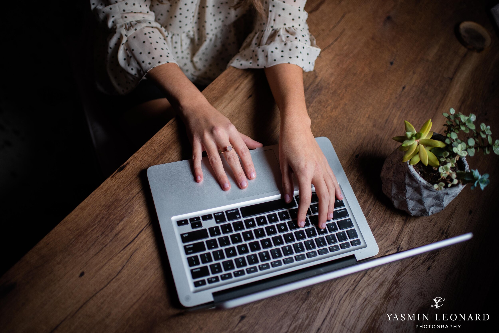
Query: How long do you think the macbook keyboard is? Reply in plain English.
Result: The estimate for the length of the macbook keyboard is 0.253 meters.
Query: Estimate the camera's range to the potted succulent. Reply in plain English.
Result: The estimated depth of the potted succulent from the camera is 0.506 meters.
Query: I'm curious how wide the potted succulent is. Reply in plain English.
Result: The physical width of the potted succulent comes out to 0.183 meters.
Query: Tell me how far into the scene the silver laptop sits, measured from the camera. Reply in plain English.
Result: The distance from the camera to the silver laptop is 0.513 meters.
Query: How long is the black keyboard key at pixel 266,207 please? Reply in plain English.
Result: The real-world length of the black keyboard key at pixel 266,207 comes to approximately 0.083 meters.
